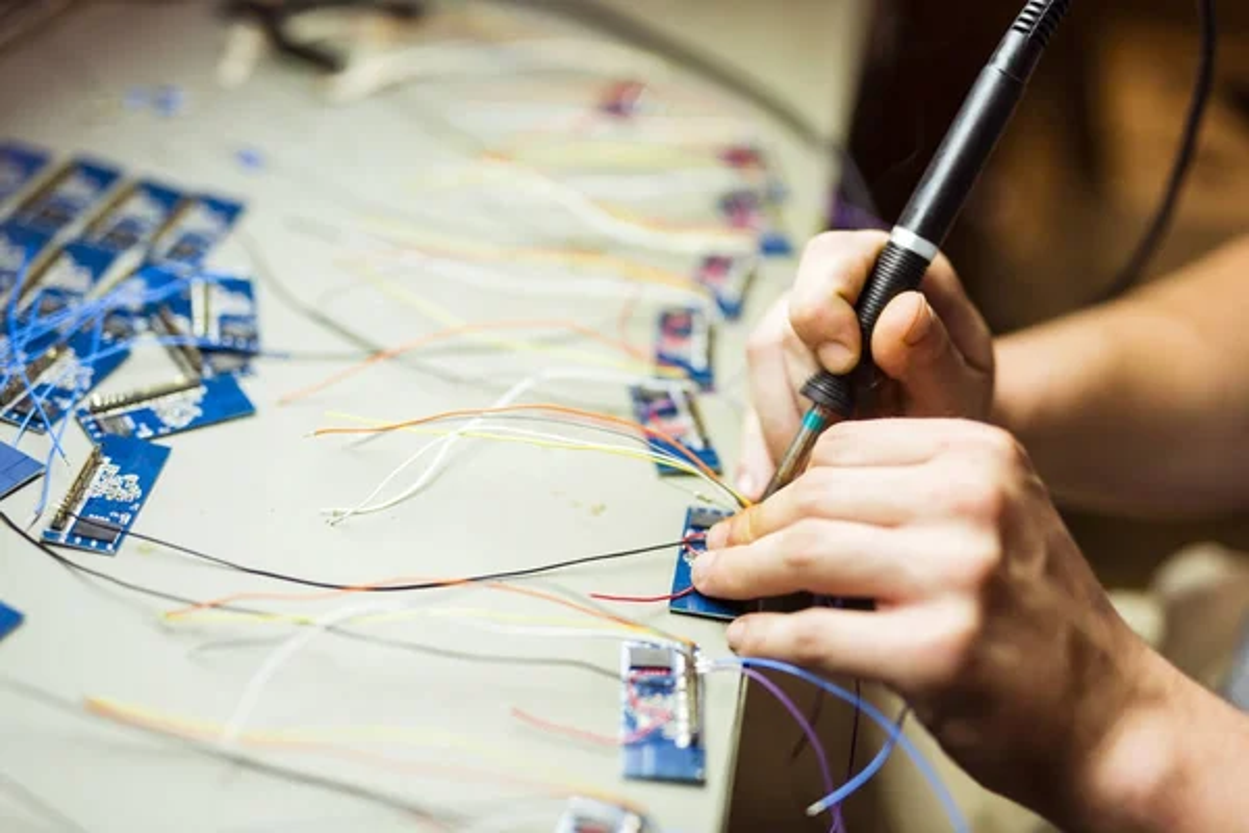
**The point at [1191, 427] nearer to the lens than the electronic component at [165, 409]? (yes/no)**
no

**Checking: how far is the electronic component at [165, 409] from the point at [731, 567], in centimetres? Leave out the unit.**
18

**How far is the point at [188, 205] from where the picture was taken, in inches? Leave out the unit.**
22

